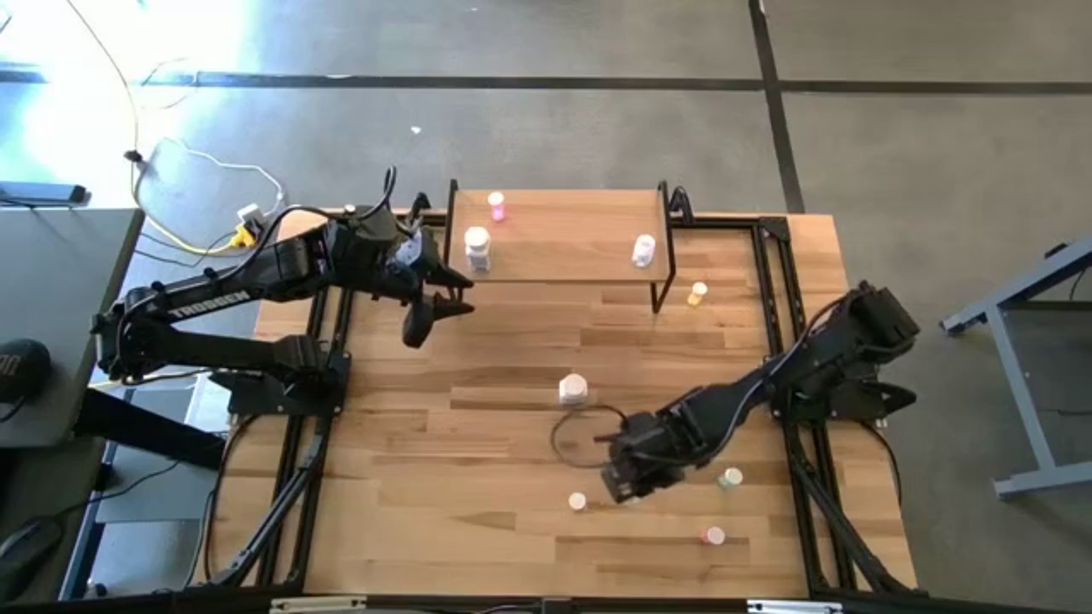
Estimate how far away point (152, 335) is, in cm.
68.0
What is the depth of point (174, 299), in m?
0.669
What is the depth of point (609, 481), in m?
0.802
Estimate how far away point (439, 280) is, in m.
0.842
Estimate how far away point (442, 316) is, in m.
0.810
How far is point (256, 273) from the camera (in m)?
0.686
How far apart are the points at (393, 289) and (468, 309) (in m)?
0.117
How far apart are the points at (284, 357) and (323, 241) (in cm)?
28.5
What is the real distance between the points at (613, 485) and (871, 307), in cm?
41.9
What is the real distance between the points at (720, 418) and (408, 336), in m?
0.428
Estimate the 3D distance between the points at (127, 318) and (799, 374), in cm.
86.2
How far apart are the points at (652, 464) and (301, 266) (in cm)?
52.2
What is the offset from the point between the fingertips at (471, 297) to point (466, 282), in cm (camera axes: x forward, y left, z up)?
0.2, 0.8, 2.4
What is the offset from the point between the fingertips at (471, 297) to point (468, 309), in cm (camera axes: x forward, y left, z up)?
-2.3, 0.2, -1.8
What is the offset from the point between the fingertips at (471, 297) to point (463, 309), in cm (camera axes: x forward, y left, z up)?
-2.8, 0.9, -1.8
